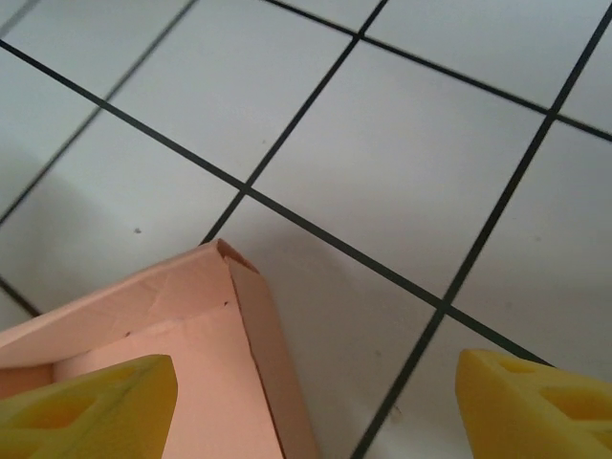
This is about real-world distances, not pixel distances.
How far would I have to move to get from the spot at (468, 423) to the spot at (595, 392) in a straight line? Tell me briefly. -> Straight line: 2.9 centimetres.
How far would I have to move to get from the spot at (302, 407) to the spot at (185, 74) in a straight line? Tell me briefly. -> Straight line: 17.5 centimetres.
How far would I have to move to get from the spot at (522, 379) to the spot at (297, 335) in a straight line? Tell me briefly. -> Straight line: 9.2 centimetres.
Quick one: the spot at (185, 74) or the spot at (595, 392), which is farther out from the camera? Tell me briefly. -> the spot at (185, 74)
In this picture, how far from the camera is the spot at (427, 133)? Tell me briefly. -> Somewhere near 17.2 centimetres.
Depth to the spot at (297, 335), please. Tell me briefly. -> About 15.2 centimetres from the camera.
